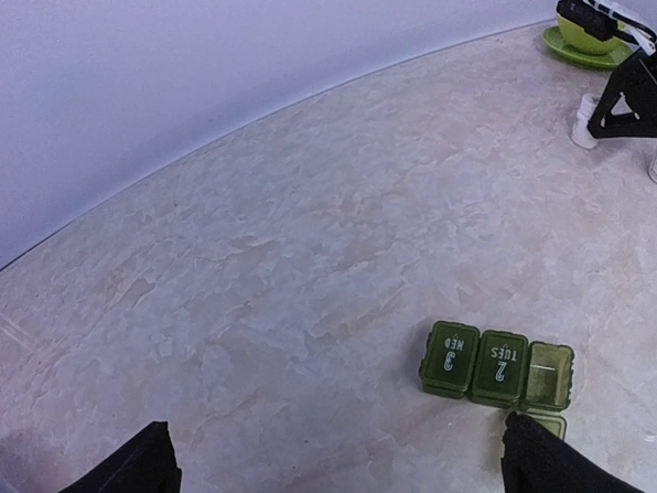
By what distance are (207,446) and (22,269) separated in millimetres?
400

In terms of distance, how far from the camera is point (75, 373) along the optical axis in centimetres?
28.6

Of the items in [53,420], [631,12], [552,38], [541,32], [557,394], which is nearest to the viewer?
[557,394]

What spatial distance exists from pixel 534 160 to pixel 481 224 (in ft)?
0.330

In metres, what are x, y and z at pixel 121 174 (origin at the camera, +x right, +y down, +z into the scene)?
(-0.286, -0.100, 0.481)

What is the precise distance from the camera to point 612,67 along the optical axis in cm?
40.1

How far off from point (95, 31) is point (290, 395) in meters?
0.439

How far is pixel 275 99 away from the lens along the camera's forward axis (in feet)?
1.680

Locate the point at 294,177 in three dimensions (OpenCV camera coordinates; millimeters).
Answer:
(-33, -69, 382)

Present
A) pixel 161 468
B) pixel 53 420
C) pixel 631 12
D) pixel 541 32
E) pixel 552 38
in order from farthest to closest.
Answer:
pixel 541 32 → pixel 552 38 → pixel 53 420 → pixel 631 12 → pixel 161 468

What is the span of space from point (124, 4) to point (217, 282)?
0.340 meters

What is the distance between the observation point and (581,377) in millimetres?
195

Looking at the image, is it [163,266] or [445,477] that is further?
[163,266]

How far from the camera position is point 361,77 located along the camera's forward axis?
50.0cm

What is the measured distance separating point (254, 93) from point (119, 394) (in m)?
0.403

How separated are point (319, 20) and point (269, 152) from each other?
0.206 metres

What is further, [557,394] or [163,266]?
[163,266]

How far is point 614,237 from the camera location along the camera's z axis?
24.9 cm

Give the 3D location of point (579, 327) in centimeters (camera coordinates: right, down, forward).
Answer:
(16.5, 5.2, 21.6)

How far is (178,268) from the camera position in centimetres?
33.9

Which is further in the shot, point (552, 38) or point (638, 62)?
point (552, 38)

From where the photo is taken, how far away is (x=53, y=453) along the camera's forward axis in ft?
0.774

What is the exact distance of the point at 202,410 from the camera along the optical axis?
0.796 feet
